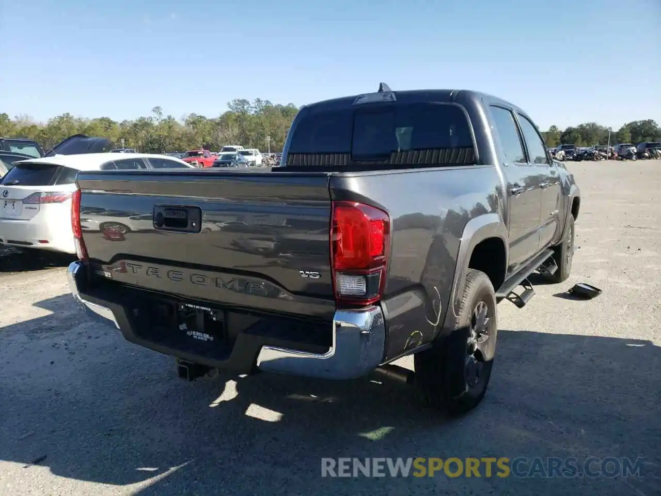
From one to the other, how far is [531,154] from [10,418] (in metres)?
4.73

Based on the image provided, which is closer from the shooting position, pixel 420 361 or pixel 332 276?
pixel 332 276

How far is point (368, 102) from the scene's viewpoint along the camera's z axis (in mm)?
4191

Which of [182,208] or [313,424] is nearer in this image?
[182,208]

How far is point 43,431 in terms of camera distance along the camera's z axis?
3.16 m

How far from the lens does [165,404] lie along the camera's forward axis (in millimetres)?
3500

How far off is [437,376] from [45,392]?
2847mm

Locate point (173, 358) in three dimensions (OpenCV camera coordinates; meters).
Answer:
(-1.33, 0.93, 4.24)

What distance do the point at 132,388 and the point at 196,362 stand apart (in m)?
1.36

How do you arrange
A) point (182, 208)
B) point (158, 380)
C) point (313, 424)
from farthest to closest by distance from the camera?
1. point (158, 380)
2. point (313, 424)
3. point (182, 208)

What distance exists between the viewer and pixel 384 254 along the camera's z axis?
89.6 inches

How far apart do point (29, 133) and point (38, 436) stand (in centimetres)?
7087

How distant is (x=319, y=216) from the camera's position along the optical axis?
223 cm

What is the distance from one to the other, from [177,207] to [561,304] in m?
4.56

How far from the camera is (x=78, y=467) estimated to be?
2.79m

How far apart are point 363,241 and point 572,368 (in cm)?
265

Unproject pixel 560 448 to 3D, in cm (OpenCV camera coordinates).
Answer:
(132, 115, 287)

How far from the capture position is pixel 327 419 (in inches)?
128

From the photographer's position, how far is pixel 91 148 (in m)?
11.4

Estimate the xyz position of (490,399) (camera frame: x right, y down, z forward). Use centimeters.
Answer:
(111, 105, 348)

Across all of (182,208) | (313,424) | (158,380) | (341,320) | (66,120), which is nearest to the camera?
(341,320)

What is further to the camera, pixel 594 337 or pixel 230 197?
pixel 594 337

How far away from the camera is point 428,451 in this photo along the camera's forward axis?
2881 mm
